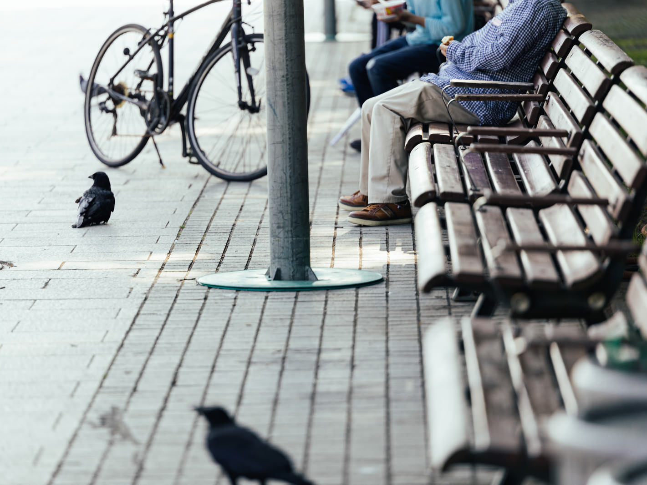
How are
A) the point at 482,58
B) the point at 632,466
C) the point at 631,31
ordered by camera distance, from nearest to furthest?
the point at 632,466
the point at 482,58
the point at 631,31

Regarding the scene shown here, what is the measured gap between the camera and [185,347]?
27.0 feet

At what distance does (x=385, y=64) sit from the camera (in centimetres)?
1436

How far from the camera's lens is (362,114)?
11650 mm

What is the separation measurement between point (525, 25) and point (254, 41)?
3399mm

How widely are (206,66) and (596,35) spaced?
4.57 metres

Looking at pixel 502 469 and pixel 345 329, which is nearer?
pixel 502 469

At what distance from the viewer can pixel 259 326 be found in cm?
863

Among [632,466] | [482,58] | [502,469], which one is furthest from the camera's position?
[482,58]

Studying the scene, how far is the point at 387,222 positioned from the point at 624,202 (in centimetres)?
505

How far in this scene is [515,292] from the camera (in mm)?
6446

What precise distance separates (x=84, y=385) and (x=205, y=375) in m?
0.48

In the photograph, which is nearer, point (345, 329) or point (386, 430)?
point (386, 430)

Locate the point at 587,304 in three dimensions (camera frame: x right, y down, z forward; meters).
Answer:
(0.87, 0.20, 6.55)

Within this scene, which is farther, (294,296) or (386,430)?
(294,296)

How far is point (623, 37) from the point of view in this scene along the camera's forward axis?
30002 millimetres

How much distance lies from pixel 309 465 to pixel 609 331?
1.28 meters

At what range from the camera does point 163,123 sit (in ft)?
45.5

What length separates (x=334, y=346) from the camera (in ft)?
26.7

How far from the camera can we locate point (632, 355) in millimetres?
4372

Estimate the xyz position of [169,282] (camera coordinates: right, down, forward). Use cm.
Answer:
(-77, 20, 988)

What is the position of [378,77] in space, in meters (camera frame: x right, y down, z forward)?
(0.41, -1.21, 14.50)

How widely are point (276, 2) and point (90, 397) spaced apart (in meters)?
2.43
